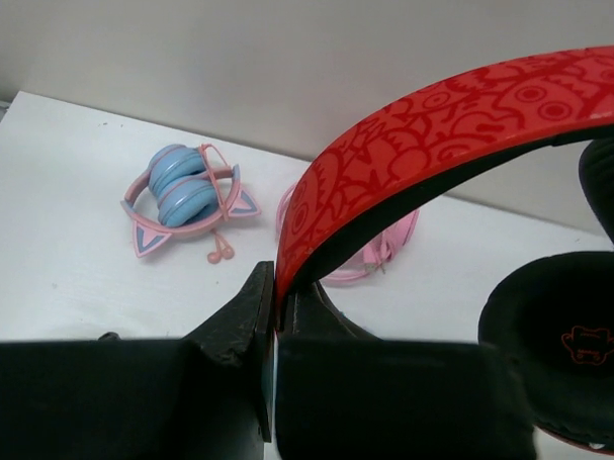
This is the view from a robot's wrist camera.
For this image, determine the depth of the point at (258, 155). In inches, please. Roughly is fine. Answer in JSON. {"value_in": 26}
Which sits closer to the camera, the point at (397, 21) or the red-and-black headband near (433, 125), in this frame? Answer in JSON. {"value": "red-and-black headband near (433, 125)"}
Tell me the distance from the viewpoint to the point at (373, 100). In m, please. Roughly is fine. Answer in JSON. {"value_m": 0.54}
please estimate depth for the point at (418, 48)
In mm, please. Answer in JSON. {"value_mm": 458}
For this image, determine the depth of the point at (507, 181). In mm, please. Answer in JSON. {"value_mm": 674}
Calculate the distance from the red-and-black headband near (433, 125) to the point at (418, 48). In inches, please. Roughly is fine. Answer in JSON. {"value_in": 17}
